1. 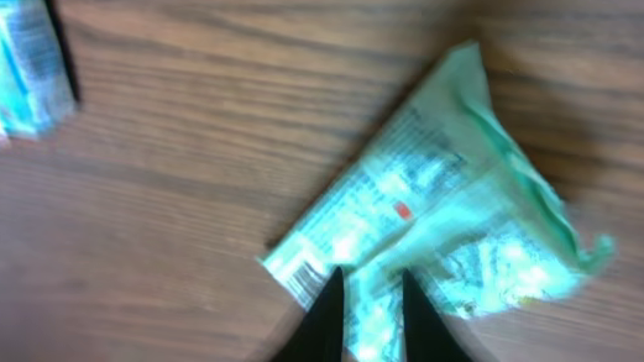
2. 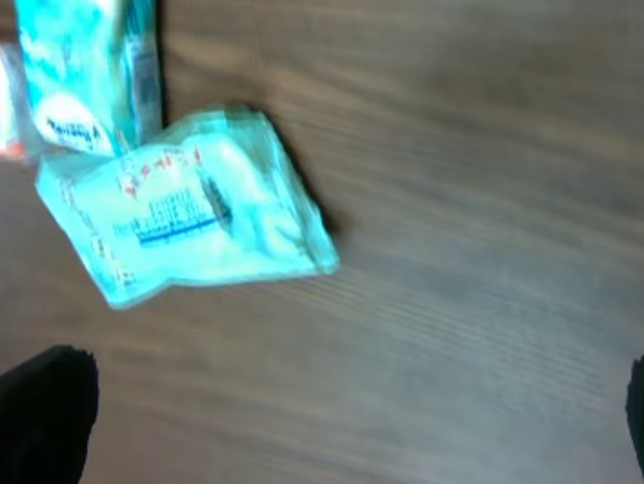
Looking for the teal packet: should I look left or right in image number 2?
left
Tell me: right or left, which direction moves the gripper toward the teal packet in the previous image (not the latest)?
right
